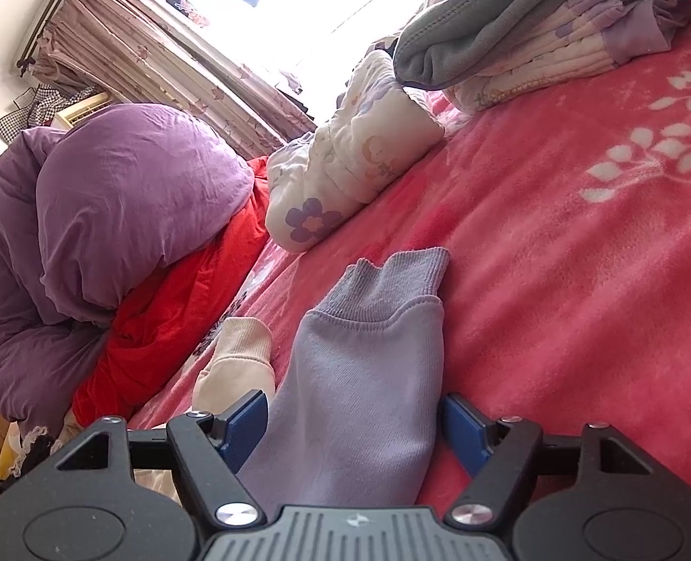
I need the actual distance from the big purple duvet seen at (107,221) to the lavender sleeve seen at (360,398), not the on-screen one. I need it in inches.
Around 22.3 inches
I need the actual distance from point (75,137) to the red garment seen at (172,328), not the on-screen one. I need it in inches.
Around 15.6 inches
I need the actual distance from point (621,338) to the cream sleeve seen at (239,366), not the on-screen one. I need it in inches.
Around 8.9 inches
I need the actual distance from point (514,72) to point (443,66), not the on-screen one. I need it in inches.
Around 2.5 inches
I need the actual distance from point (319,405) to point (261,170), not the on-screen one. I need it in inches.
Around 35.5 inches
